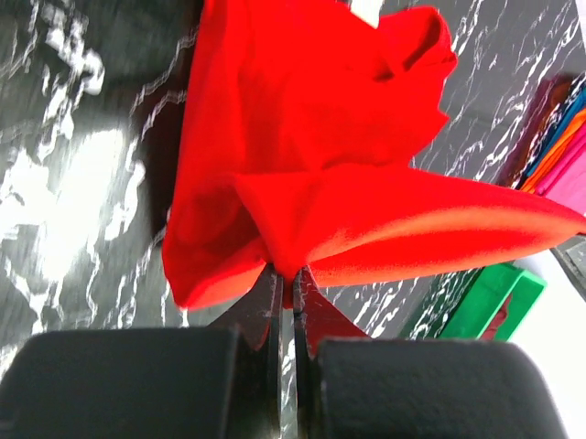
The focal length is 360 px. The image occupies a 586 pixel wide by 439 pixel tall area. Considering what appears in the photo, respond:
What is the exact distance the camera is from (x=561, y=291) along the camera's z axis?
779mm

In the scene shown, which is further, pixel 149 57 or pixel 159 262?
pixel 159 262

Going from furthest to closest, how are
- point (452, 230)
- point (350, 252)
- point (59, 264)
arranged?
point (59, 264)
point (452, 230)
point (350, 252)

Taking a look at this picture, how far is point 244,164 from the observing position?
0.802 feet

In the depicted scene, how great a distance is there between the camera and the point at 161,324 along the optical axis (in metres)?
0.295

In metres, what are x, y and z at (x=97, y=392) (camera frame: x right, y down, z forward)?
(-0.017, 0.014, 0.030)

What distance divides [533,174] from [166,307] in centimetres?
60.9

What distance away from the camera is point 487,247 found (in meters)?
0.210

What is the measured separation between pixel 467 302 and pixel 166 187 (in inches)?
25.07

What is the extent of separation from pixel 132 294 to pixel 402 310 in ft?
1.365

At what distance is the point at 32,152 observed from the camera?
19.0 cm

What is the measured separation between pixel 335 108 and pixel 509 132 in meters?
0.344

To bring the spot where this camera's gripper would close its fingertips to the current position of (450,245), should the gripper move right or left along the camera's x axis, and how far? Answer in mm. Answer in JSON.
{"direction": "right", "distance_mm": 88}

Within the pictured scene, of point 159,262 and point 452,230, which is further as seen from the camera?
point 159,262

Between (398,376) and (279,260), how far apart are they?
3.69 inches

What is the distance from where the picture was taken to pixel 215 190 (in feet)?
0.721

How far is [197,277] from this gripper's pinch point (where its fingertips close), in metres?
0.103

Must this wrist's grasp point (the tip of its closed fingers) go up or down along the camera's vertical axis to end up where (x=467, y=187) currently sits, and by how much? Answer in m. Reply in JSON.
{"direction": "up", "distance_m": 0.040}

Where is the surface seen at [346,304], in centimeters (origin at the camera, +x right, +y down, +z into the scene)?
(1.4, 2.2, 9.6)

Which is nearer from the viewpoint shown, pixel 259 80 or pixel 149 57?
pixel 149 57

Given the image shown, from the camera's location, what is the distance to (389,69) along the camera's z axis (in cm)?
29.9

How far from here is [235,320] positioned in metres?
0.084

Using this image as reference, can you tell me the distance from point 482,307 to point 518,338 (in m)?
0.722

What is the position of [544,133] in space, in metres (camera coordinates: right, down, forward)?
(0.401, -0.143, 0.567)

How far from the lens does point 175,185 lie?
0.247 metres

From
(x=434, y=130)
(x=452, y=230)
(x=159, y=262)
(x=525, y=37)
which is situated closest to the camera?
(x=452, y=230)

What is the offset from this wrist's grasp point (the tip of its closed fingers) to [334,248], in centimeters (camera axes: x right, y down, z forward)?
(1.9, -0.9, 0.1)
